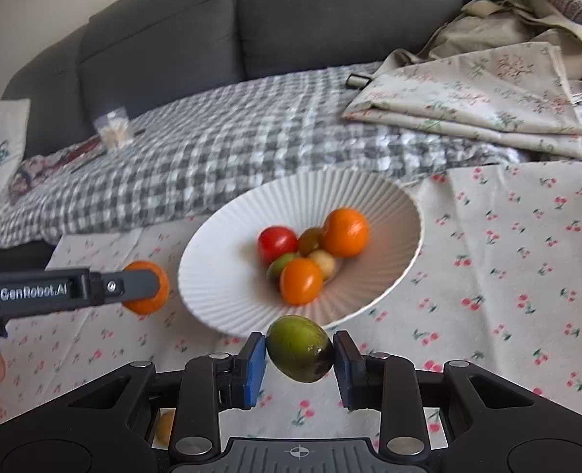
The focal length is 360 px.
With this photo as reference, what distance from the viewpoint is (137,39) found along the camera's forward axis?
0.908m

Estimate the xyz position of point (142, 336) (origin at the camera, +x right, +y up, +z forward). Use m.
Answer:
(-0.144, -0.095, 0.320)

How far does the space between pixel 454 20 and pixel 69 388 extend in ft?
2.973

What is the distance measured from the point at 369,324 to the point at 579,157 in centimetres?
31.2

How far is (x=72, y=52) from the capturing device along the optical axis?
99.9 cm

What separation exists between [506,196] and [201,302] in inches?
12.03

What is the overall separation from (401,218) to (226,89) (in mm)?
687

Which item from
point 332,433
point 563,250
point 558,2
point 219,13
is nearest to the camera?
point 332,433

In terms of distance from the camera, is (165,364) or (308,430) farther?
(165,364)

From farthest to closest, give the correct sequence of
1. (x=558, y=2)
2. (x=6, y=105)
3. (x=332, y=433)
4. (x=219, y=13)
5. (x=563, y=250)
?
(x=6, y=105) > (x=219, y=13) > (x=558, y=2) > (x=563, y=250) > (x=332, y=433)

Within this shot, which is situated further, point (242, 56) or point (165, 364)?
point (242, 56)

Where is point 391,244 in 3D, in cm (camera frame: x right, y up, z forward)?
(8.1, -0.6, 28.4)

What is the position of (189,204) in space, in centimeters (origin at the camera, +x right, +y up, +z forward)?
(-13.3, 4.2, 45.9)

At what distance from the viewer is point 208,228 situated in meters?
0.363

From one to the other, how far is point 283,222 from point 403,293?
15.0 centimetres

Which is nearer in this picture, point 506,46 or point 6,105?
point 506,46

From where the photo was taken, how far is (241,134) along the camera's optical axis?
49.0 cm

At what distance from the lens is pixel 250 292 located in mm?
307

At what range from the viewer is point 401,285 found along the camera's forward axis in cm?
28.4

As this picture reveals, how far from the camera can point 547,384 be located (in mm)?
173

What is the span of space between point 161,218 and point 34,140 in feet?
3.361

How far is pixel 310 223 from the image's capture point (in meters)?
0.365

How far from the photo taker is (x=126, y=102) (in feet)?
3.181
